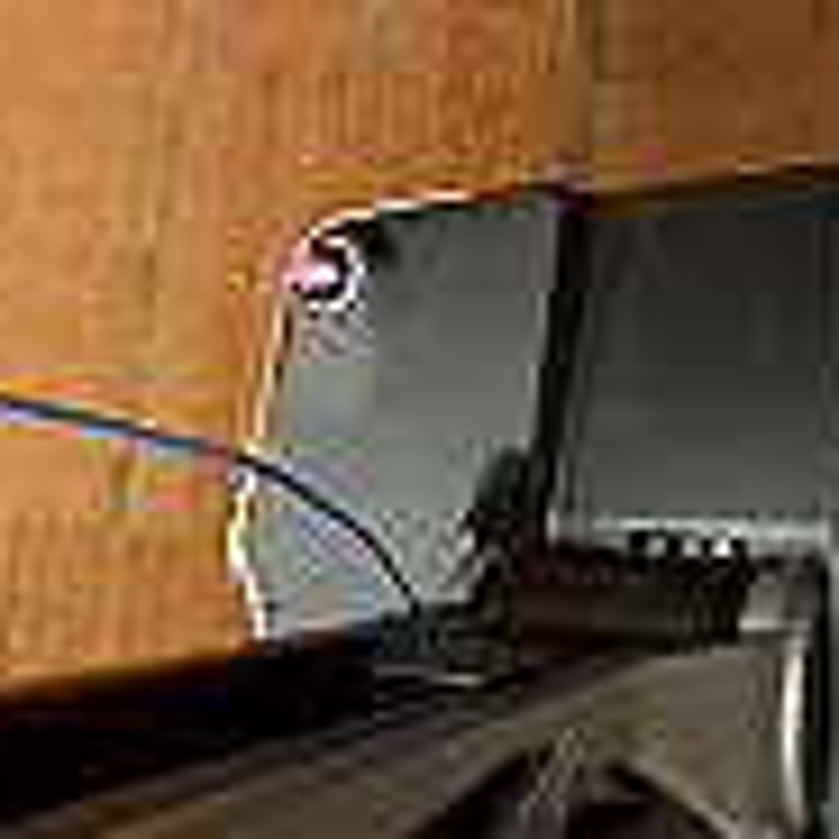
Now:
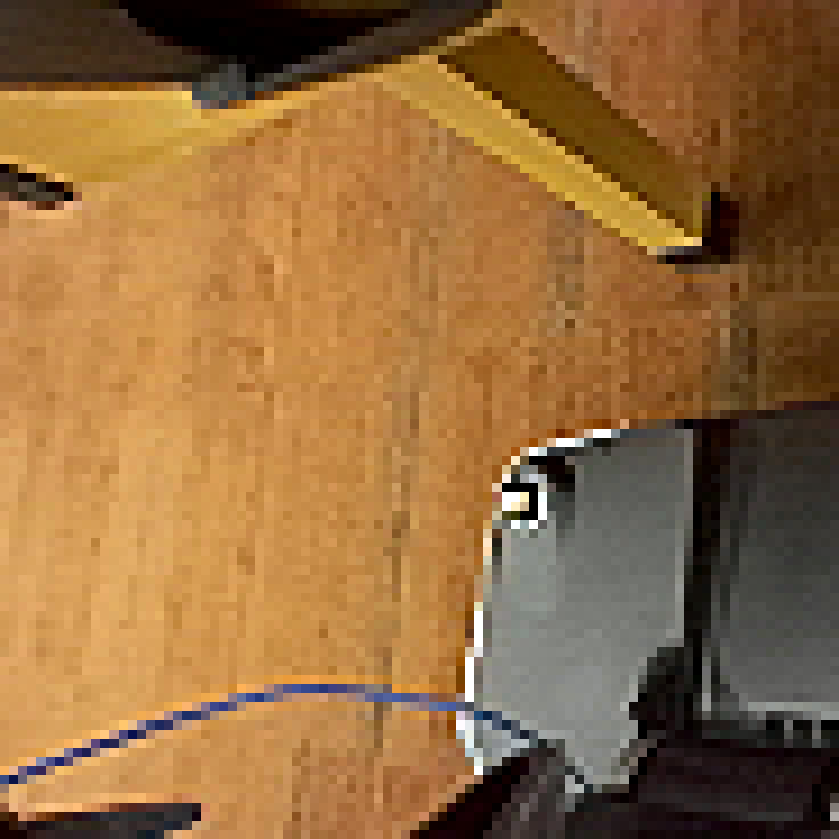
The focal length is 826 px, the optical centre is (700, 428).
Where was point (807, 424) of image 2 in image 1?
[698, 201]
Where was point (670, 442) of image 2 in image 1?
[529, 207]
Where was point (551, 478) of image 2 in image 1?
[367, 250]
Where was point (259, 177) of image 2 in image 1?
out of view
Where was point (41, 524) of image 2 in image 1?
out of view
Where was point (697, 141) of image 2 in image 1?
out of view
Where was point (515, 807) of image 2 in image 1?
on the gripper
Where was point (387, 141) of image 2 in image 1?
out of view
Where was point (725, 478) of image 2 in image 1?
[592, 261]
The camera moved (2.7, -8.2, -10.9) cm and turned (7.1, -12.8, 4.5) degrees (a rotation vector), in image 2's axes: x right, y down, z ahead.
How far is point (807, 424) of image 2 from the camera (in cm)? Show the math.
In image 1: (698, 201)
Lens distortion: small
Corrected for the turn = (698, 201) rotated by (-7.1, 12.8, -4.5) degrees = (869, 298)
Shift in y = 298 - 424 = -126 px
Pixels from centre = 298 - 428 = -130 px
Depth = (focal length * move down - pixels from centre * move ahead) / shift = (826 * (-8.2) - (-130) * (-10.9)) / (-126) = (-6773.2 - 1417) / (-126) = -8190.2 / (-126) = 65.0 cm
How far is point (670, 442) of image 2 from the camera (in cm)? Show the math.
In image 1: (529, 207)
Lens distortion: small
Corrected for the turn = (529, 207) rotated by (-7.1, 12.8, -4.5) degrees = (706, 324)
Shift in y = 324 - 442 = -118 px
Pixels from centre = 324 - 428 = -104 px
Depth = (focal length * move down - pixels from centre * move ahead) / shift = (826 * (-8.2) - (-104) * (-10.9)) / (-118) = (-6773.2 - 1133.6) / (-118) = -7906.8 / (-118) = 67.0 cm
